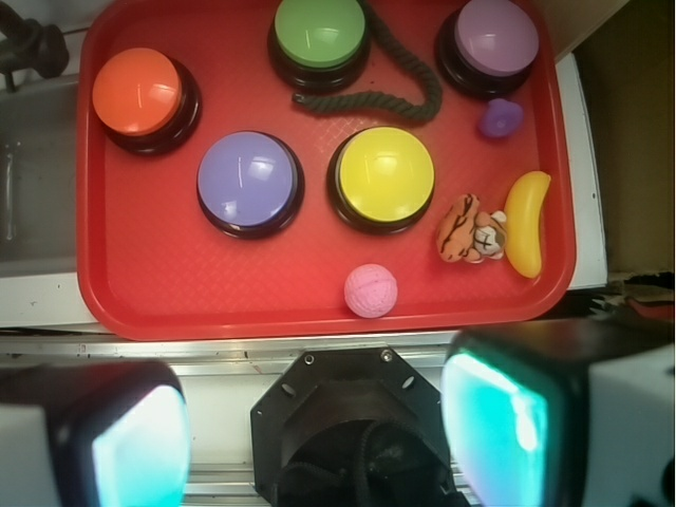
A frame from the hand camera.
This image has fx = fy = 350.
What's the camera's distance to point (x=20, y=196)?
A: 288 millimeters
B: 600 millimeters
C: 138 millimeters
A
What's the camera's distance to the yellow-topped button located at (x=380, y=177)?
A: 256 millimeters
B: 1005 millimeters
C: 1989 millimeters
D: 507 millimeters
A
What's the camera's distance to the red tray located at (x=158, y=285)?
A: 131 millimeters
B: 283 millimeters
C: 612 millimeters
B
What's the camera's distance to the green button located at (x=320, y=31)?
A: 102 millimeters
B: 164 millimeters
C: 264 millimeters
C
What's the camera's distance to point (x=101, y=137)?
A: 32 millimeters
B: 284 millimeters
C: 66 millimeters
D: 137 millimeters
B
What's the camera's distance to point (x=356, y=304)?
A: 1031 millimeters
B: 517 millimeters
C: 259 millimeters
D: 130 millimeters
C
What's the z-distance of point (x=639, y=138) from the camera?
A: 1175 millimeters
B: 555 millimeters
C: 263 millimeters
C
